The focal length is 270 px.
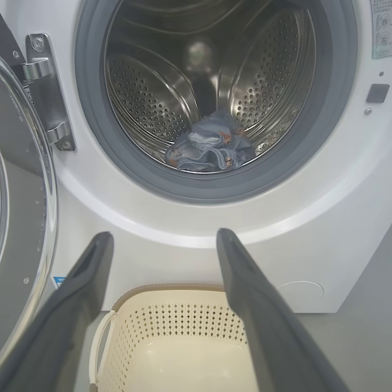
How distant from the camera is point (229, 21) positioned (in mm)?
531

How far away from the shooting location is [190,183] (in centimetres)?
42.6

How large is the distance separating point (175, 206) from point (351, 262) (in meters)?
0.328

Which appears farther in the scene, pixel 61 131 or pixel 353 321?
pixel 353 321

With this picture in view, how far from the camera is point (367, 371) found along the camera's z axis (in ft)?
1.676

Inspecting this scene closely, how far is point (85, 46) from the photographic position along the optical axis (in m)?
0.293

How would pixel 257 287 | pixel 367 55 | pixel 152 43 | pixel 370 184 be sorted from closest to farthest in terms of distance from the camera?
pixel 257 287 < pixel 367 55 < pixel 370 184 < pixel 152 43

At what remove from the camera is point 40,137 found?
0.188m

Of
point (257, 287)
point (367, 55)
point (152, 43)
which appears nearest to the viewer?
point (257, 287)

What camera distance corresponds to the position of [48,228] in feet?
0.732

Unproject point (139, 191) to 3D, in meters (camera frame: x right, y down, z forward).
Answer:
(-0.089, -0.007, 0.415)

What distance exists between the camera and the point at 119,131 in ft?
1.278

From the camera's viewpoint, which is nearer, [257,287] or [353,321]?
[257,287]

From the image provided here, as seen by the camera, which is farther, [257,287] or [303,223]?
[303,223]

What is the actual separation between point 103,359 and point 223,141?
1.329 feet

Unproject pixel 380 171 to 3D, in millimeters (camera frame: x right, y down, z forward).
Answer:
(253, -34, 385)

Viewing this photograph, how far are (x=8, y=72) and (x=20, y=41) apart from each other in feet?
0.603

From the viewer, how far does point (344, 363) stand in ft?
1.705

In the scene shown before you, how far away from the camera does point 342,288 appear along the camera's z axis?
536mm

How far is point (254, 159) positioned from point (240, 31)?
295mm

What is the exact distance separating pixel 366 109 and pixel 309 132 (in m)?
0.073

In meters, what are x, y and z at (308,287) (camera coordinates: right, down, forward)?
(0.210, 0.173, 0.528)

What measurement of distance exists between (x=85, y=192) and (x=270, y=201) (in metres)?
0.290
